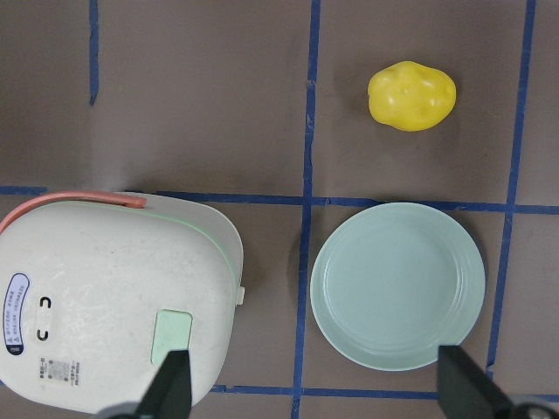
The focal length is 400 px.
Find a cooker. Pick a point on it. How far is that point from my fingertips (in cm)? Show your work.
Where the fingertips would meet: pixel (312, 358), depth ≈ 16.0 cm
Cooker: pixel (113, 306), depth ≈ 29.4 cm
Forward = object depth − fingertip depth = 29.4 − 16.0 = 13.4 cm
Right of the fingertips ≈ -13.5 cm
Down from the fingertips ≈ 1.3 cm
Straight-line distance = √(forward² + right² + down²) = √(13.4² + (-13.5)² + 1.3²) = 19.1 cm
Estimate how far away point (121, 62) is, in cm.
45.1
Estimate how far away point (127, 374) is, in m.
0.301
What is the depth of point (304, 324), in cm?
49.3
